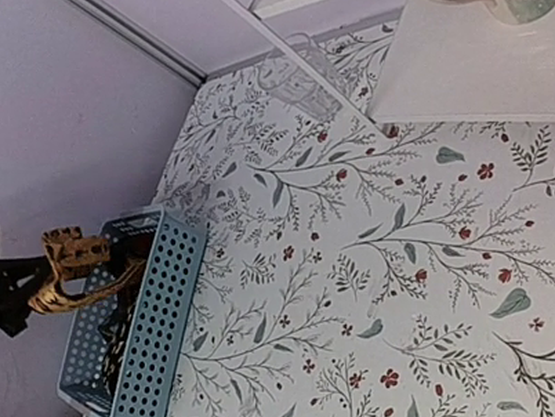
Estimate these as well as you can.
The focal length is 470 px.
> Next: the spot at [7, 165] or the spot at [307, 345], which is closer to the camera?
[a] the spot at [7, 165]
[b] the spot at [307, 345]
b
> how far away is the spot at [7, 173] from the camera in this shot
[a] 71.7 centimeters
[b] 154.1 centimeters
[c] 331.4 centimeters
[d] 712.8 centimeters
a
> Let me check the distance from the spot at [461, 2] to the spot at [304, 217].
[a] 29.8 centimeters
[b] 59.6 centimeters
a
> What distance separates the spot at [406, 384] from the camera?
[a] 36.0 centimeters
[b] 25.3 centimeters
a
> Find the distance between the spot at [461, 2] and the camera.
[a] 44.5 centimeters
[b] 64.4 centimeters
a
> Please tell me the depth of the spot at [443, 409] as seen from the camera.
[a] 32.7 centimeters
[b] 22.0 centimeters
[c] 9.9 centimeters
[d] 14.7 centimeters
a
> Roughly how far is the spot at [443, 409] from the spot at [7, 173] in the actual scene?
[a] 74.0 centimeters
[b] 145.6 centimeters
a
